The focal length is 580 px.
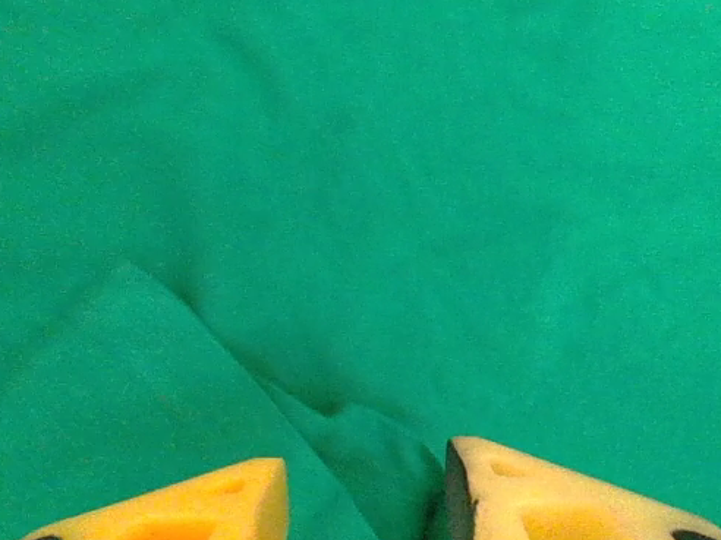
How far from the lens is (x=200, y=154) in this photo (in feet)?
0.546

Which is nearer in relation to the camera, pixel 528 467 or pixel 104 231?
pixel 528 467

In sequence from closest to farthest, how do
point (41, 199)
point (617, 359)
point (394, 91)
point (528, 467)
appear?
1. point (528, 467)
2. point (41, 199)
3. point (394, 91)
4. point (617, 359)

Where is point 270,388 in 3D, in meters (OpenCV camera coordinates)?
(-0.027, 0.035, 0.171)

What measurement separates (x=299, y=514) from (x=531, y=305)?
0.099 m

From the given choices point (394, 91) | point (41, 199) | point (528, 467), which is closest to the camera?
point (528, 467)

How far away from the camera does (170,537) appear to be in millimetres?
73

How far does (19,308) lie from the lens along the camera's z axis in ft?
0.507

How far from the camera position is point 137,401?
0.162 meters

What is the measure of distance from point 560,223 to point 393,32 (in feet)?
0.278

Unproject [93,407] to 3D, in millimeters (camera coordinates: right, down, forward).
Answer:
(-74, 38, 159)

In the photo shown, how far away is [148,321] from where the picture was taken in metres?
0.163

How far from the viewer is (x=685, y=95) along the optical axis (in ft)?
0.696

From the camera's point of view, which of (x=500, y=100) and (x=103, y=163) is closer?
(x=103, y=163)

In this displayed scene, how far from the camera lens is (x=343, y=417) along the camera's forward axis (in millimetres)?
177

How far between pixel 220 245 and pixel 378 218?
4.9 centimetres

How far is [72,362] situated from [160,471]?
0.039 metres

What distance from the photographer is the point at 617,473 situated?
20.2cm

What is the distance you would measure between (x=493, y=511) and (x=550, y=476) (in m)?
0.013

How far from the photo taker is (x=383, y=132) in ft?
0.594

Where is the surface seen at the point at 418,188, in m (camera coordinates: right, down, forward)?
(0.018, -0.026, 0.184)

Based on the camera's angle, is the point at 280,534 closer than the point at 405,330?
Yes

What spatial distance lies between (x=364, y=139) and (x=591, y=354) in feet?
0.352
